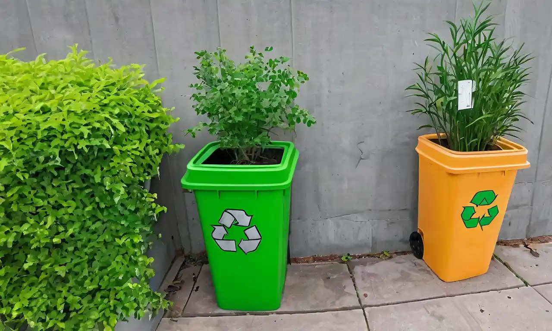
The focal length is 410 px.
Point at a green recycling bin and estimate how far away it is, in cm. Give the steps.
Pixel: (244, 226)
Edges: (217, 143), (252, 310)
Size in the image = √((252 - 217)² + (310 - 143)²) = 171 px
Actual size ≈ 72.1 cm
Distance from the camera = focal length · actual size / size in the image = 410 · 72.1 / 171 = 172.9 cm
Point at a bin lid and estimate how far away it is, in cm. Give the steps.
Pixel: (240, 172)
Edges: (183, 176), (294, 167)
Size in the image = √((294 - 183)² + (176 - 167)²) = 111 px
Actual size ≈ 44.9 cm
Distance from the camera = focal length · actual size / size in the image = 410 · 44.9 / 111 = 165.8 cm
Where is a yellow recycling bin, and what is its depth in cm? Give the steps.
Pixel: (462, 205)
Edges: (442, 279), (500, 138)
Size in the image = √((500 - 442)² + (279 - 138)²) = 152 px
Actual size ≈ 70.8 cm
Distance from the camera = focal length · actual size / size in the image = 410 · 70.8 / 152 = 191.0 cm
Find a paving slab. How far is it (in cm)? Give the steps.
Pixel: (295, 295)
Edges: (189, 301), (352, 285)
Size in the image = √((352 - 189)² + (301 - 285)²) = 164 px
Actual size ≈ 80.2 cm
Distance from the camera = focal length · actual size / size in the image = 410 · 80.2 / 164 = 200.5 cm
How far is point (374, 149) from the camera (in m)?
2.123
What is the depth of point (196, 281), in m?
2.097
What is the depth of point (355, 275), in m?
2.094
